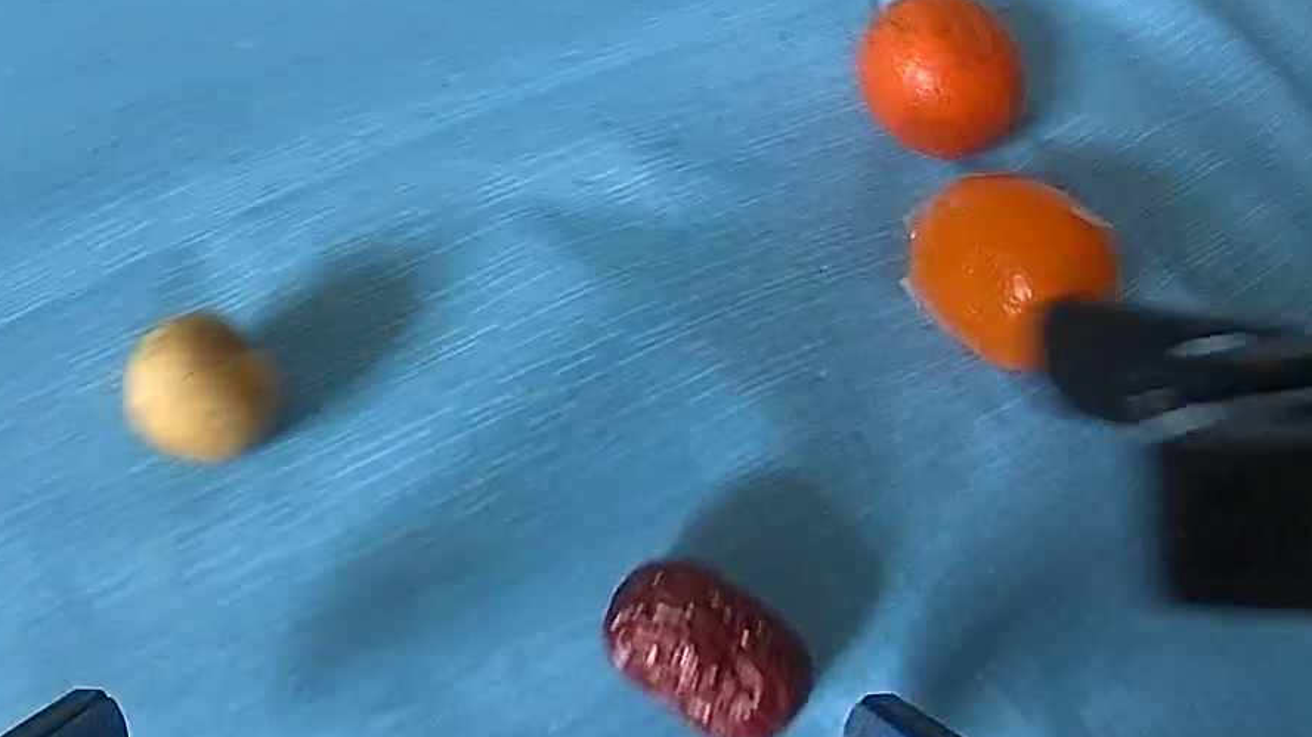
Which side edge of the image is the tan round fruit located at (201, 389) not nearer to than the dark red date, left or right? Right
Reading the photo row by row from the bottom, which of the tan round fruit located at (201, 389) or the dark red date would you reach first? The dark red date
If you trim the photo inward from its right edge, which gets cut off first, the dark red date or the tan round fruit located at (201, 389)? The dark red date
